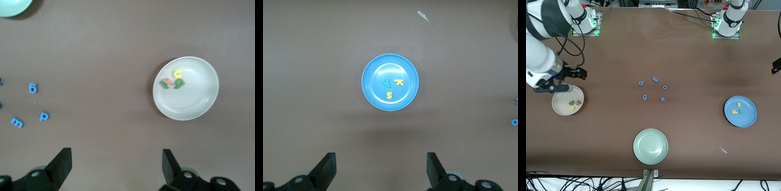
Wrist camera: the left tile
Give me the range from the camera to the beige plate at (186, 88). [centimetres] Looks like 48.2 centimetres.
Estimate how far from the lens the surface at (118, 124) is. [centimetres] Somewhere near 52.3 centimetres.
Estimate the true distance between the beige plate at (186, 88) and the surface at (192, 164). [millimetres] My estimate is 295 millimetres.
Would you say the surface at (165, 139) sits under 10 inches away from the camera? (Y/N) N.
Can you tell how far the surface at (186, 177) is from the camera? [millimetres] Maybe 101 millimetres.
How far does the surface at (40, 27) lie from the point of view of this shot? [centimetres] Close to 44.4 centimetres.
